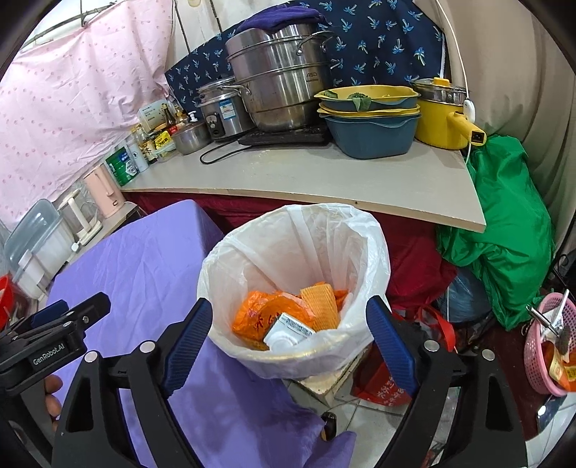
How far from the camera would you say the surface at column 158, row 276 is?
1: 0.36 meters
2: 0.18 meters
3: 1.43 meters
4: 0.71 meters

1

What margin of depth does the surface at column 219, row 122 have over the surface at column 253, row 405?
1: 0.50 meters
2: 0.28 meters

1

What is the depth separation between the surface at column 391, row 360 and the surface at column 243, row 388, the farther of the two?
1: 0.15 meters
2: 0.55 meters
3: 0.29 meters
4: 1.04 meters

1

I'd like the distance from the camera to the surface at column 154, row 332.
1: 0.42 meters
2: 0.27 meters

2

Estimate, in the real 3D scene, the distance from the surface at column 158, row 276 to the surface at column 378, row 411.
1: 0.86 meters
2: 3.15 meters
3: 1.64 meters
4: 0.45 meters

1

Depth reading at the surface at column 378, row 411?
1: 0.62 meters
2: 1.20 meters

1

